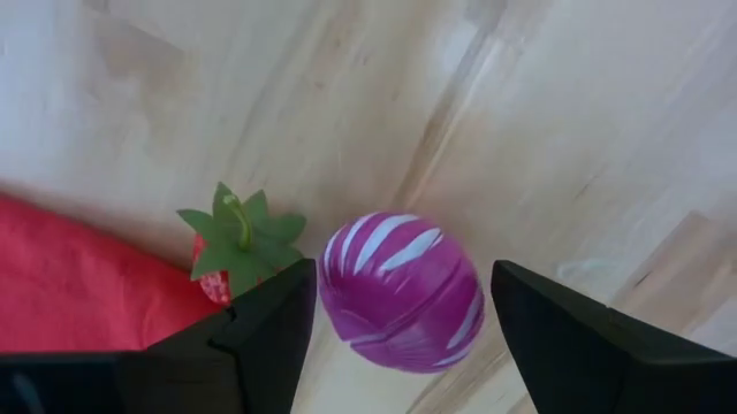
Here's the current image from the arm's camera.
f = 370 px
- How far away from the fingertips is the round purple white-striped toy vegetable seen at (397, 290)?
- 6 mm
